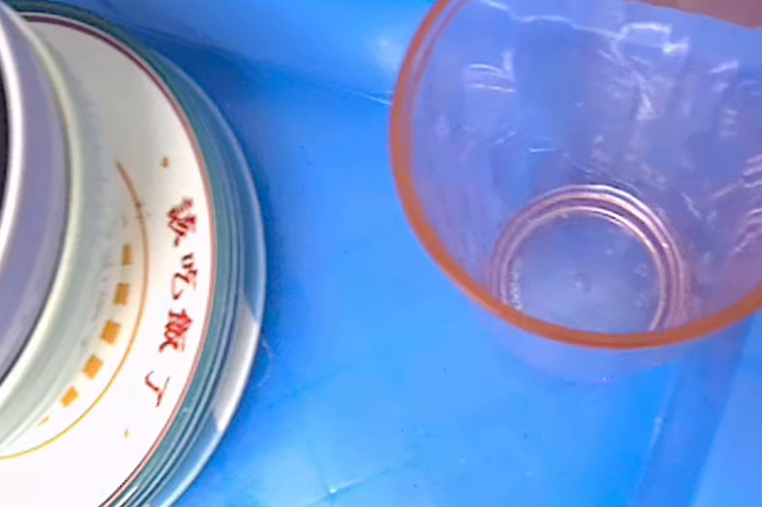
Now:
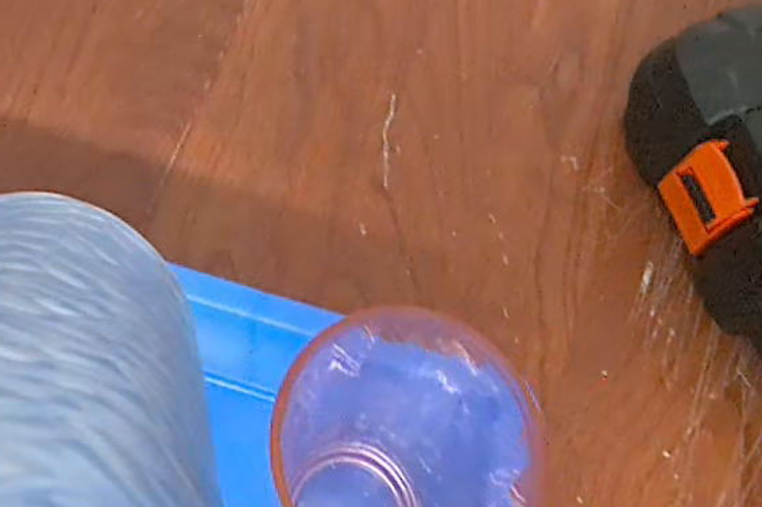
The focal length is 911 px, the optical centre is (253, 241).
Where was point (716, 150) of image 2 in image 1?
out of view
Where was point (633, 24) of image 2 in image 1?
out of view
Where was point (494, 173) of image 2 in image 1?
out of view
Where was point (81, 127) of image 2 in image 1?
out of view
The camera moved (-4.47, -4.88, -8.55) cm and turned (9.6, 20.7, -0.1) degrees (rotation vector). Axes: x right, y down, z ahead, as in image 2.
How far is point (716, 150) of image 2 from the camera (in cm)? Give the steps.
Match in image 1: out of view, so can't triangulate
Depth ~ 40.4 cm
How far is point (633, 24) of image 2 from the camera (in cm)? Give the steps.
Match in image 1: out of view, so can't triangulate
Depth ~ 50.8 cm
